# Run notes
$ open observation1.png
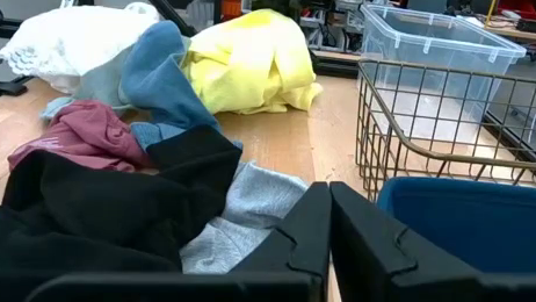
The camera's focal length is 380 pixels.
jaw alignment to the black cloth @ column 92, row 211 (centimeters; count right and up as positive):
-14.4, -8.3
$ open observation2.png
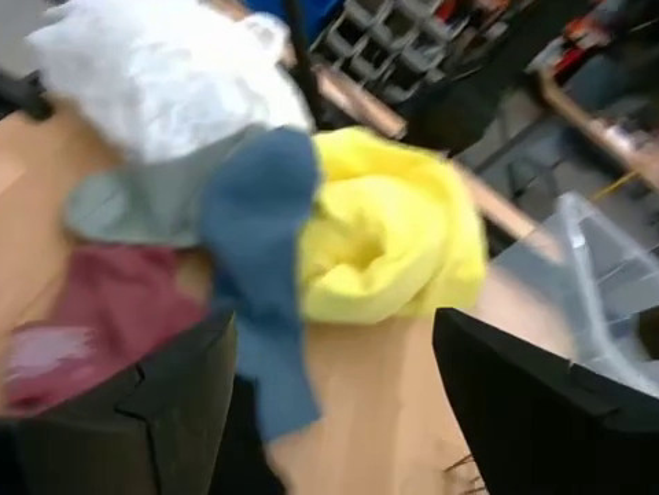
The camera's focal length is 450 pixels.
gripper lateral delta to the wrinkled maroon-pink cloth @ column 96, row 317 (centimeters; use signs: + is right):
-13.0
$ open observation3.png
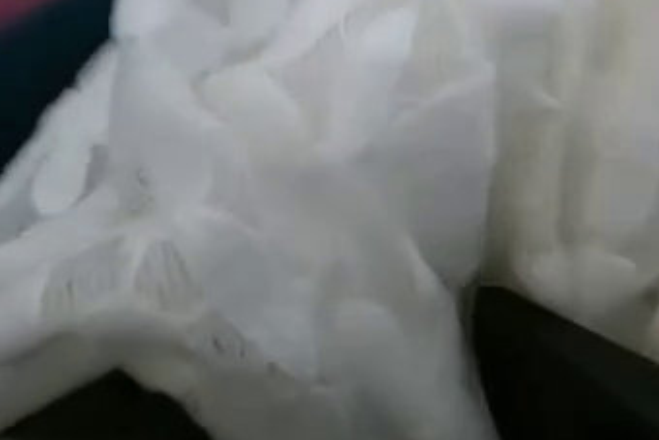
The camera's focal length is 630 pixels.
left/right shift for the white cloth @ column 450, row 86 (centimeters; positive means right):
+1.0
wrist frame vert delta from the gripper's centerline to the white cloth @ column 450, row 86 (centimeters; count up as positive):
+4.1
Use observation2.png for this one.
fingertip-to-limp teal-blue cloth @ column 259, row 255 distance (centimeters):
22.6
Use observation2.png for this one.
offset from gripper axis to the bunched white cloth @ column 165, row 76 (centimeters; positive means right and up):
-10.6, +6.1
